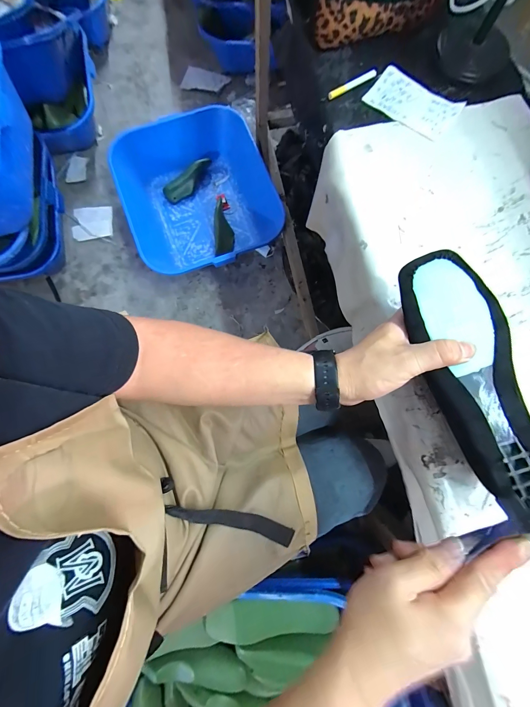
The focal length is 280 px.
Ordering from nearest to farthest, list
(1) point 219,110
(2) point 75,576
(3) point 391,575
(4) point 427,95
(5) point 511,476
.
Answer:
(2) point 75,576, (3) point 391,575, (5) point 511,476, (4) point 427,95, (1) point 219,110

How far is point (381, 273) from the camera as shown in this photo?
0.359 m

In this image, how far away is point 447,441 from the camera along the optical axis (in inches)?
12.88

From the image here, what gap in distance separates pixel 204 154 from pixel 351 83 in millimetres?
947

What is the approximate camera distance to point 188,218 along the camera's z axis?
1.145m

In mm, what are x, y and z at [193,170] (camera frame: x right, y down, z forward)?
(-284, -724, 1105)

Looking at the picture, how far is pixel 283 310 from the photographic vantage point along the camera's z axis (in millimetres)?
1098

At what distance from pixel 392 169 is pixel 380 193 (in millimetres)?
41

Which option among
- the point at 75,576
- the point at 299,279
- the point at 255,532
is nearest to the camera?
the point at 75,576

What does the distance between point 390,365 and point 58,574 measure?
0.993ft

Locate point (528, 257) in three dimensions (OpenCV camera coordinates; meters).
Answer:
(0.351, -0.128, 0.372)

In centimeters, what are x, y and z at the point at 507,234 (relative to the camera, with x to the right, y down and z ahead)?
(32.6, -16.0, 37.5)

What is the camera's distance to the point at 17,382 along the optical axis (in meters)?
0.181

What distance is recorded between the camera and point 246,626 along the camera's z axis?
1.746 feet

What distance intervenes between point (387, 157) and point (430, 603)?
49.3cm

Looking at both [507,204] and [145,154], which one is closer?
[507,204]

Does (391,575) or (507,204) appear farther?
(507,204)

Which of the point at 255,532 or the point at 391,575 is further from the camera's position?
the point at 255,532

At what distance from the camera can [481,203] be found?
0.380 m

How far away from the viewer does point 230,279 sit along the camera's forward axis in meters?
1.116

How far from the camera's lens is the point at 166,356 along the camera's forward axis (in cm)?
28.1

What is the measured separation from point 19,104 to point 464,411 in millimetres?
1239

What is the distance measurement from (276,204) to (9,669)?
1.230 m
